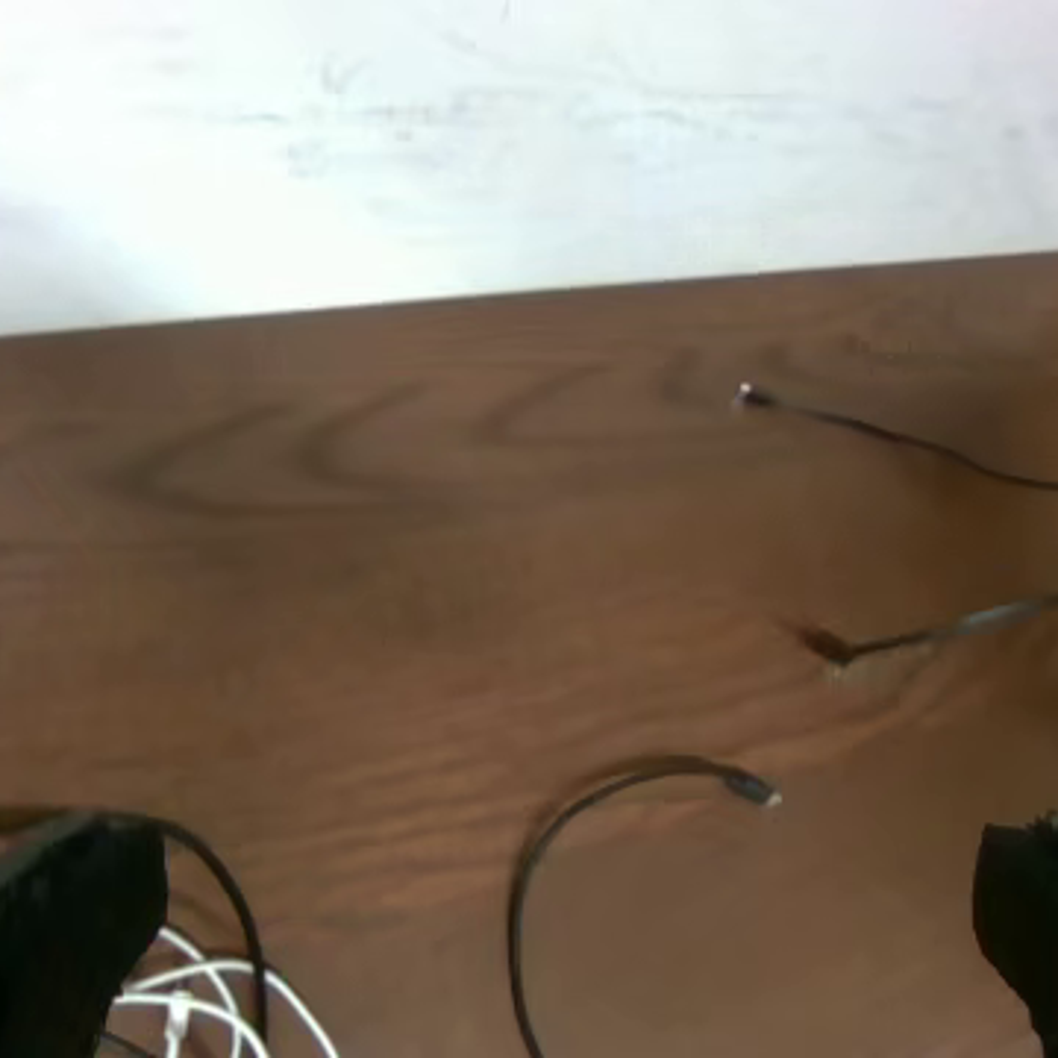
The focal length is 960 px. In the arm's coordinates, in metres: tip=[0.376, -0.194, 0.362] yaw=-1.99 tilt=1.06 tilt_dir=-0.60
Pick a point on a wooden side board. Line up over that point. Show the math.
Wooden side board: at (286, 577)
Spot straight below the gripper: below the image
Gap right in the image ≈ -0.041 m
Gap up in the image ≈ 0.226 m
Image right, in the arm's axes = (cos(yaw), sin(yaw)) = (cos(-1.99), sin(-1.99)) = (-0.407, -0.913)
Image up, in the arm's axes = (-sin(yaw), cos(yaw)) = (0.913, -0.407)
Move = gap right × image right + gap up × image up = -0.041 × (-0.407, -0.913) + 0.226 × (0.913, -0.407) = (0.223, -0.055) m
New position = tip + move = (0.376, -0.194) + (0.223, -0.055) = (0.599, -0.249) m
Length of the move = √(0.223² + (-0.055)²) = 0.230 m
Lined up before moving (within 0.02 m)? 0.230 ≥ 0.02, so no
